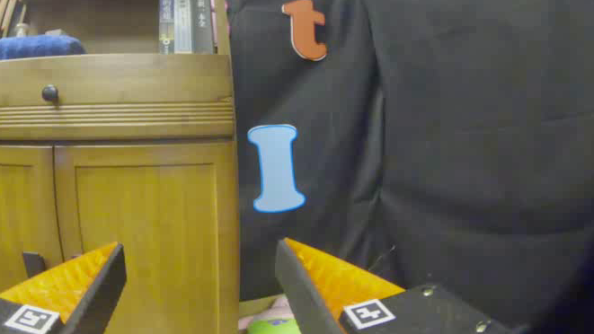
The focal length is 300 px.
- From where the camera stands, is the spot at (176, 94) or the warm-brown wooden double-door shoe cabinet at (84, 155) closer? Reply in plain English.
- Between the spot at (176, 94) and the warm-brown wooden double-door shoe cabinet at (84, 155), the one more in the foreground is the warm-brown wooden double-door shoe cabinet at (84, 155).
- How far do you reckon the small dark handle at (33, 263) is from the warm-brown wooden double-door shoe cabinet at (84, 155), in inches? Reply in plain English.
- The estimated distance from the warm-brown wooden double-door shoe cabinet at (84, 155) to the small dark handle at (33, 263) is 8.1 in.
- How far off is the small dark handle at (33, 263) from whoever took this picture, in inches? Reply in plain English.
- The small dark handle at (33, 263) is at a depth of 10.1 in.
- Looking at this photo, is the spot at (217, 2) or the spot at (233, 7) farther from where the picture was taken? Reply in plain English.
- For the spot at (217, 2) versus the spot at (233, 7), the deeper object is the spot at (233, 7).
